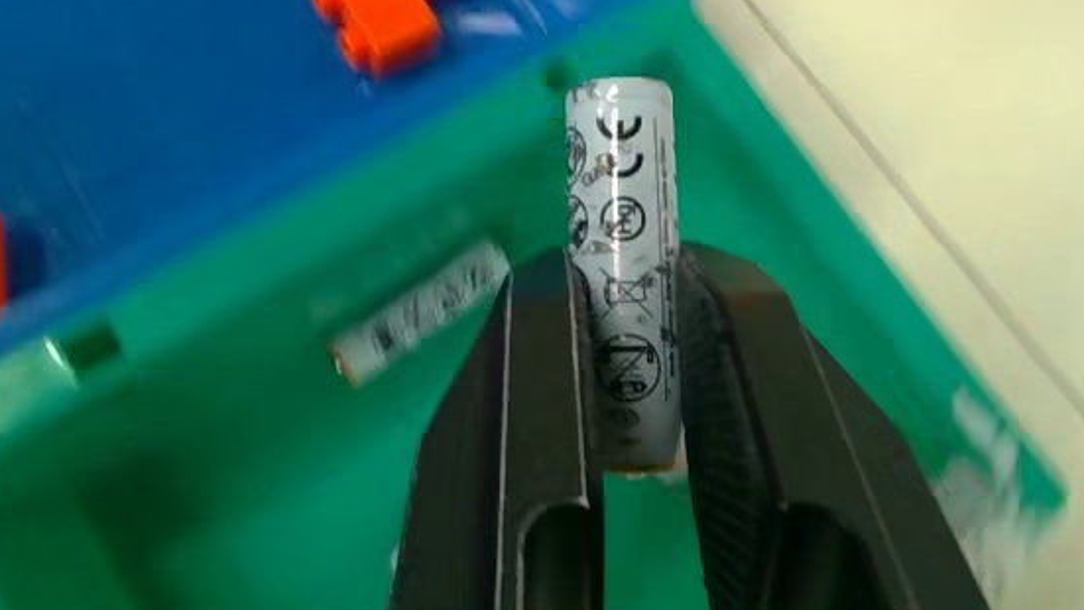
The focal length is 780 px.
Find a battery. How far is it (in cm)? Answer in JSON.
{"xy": [622, 164], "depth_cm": 9.2}
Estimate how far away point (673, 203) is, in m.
0.09
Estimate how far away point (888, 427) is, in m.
0.06
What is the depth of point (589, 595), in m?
0.06
